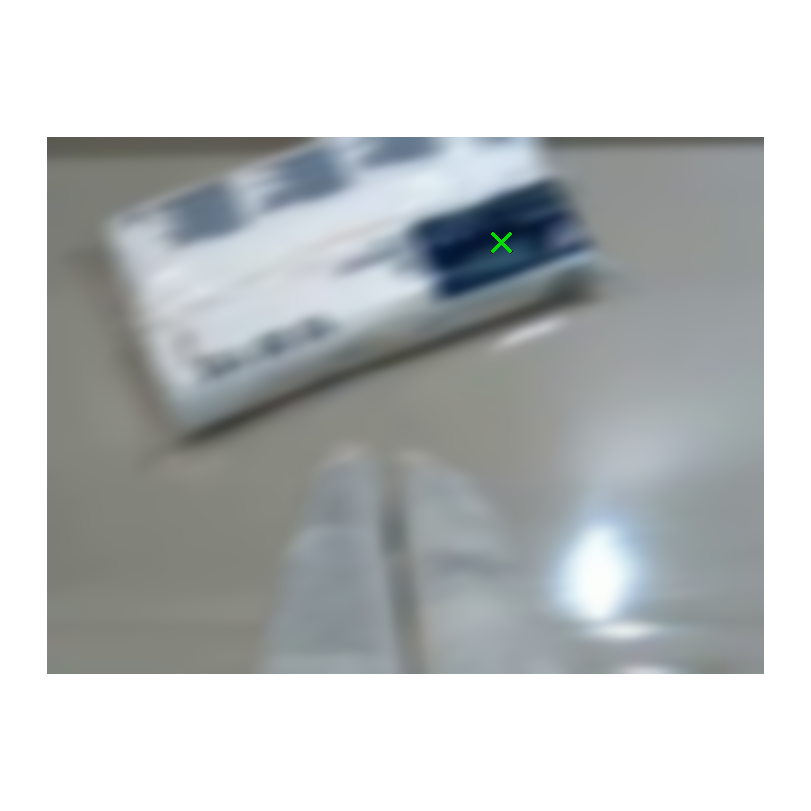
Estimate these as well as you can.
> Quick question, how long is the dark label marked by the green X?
About 66 millimeters
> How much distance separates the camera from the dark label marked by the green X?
About 438 millimeters
